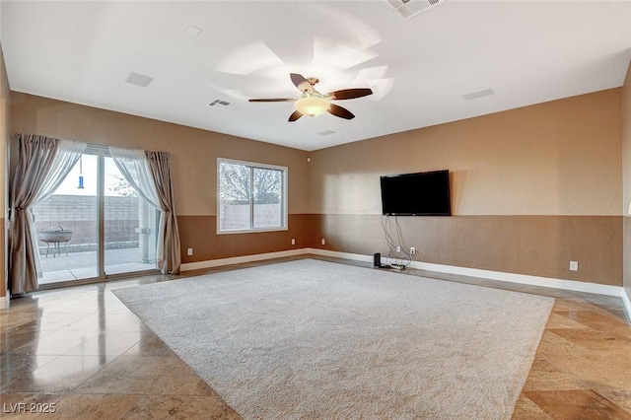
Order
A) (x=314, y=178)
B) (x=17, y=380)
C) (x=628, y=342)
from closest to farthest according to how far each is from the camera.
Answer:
(x=17, y=380), (x=628, y=342), (x=314, y=178)

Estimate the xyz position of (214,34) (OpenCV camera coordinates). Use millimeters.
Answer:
(-943, -1642, 2889)

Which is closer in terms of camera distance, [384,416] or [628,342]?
[384,416]

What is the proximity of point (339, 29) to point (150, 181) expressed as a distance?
421 cm

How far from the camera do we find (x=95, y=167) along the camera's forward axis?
5004 mm

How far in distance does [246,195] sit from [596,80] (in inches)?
245

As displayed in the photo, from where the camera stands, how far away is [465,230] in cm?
557

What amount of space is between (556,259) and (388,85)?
3.62 metres

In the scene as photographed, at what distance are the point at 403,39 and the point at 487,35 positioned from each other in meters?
0.77

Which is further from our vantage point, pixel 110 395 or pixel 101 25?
pixel 101 25

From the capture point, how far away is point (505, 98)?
14.9ft

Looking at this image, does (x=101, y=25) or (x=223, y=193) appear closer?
(x=101, y=25)

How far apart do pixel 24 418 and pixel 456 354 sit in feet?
9.29

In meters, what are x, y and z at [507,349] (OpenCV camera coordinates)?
(1.57, 1.15, 2.54)

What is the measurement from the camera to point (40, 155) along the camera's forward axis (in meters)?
4.36

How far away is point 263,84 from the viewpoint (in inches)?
158

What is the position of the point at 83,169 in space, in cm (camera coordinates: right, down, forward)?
(-366, -65, 488)

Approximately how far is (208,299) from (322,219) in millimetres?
4431

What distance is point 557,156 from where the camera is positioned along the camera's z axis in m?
4.62

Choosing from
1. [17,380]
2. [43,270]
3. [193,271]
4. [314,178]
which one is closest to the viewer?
[17,380]

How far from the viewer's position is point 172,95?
4.40m

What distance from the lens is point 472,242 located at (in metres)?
5.48

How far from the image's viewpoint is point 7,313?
3.42m
